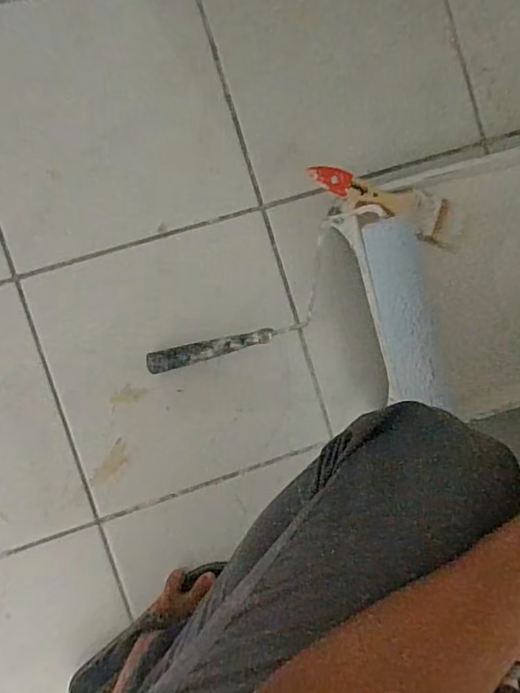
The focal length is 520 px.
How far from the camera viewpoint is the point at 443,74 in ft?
2.195

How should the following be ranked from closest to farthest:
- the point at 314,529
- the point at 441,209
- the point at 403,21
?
1. the point at 314,529
2. the point at 441,209
3. the point at 403,21

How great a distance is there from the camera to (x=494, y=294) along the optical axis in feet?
2.082

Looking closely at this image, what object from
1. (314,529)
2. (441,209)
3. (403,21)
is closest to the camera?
(314,529)

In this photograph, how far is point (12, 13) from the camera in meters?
0.597

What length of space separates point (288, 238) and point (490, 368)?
288 mm

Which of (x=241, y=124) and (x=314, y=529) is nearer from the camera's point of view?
(x=314, y=529)

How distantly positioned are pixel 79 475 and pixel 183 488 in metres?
0.124

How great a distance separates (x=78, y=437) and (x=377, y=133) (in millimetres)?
522

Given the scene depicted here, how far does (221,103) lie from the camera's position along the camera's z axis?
630 mm

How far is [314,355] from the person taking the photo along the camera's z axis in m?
0.649

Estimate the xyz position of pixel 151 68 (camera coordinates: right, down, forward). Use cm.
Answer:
(-12.8, -33.0, 61.9)

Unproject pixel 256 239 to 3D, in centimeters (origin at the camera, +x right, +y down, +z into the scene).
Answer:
(-0.4, -13.2, 64.0)

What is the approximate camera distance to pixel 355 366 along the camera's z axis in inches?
25.43

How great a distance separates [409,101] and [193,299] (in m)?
0.374

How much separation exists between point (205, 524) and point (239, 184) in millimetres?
417

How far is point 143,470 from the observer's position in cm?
62.6

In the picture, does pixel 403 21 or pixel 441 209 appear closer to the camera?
pixel 441 209

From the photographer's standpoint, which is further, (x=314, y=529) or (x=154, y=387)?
(x=154, y=387)

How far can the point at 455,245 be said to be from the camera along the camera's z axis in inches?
24.11

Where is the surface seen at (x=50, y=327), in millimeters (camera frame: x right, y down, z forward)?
(-239, -21, 595)

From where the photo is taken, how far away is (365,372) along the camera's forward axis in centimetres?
64.5

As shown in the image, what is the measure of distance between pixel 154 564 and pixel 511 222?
596 millimetres
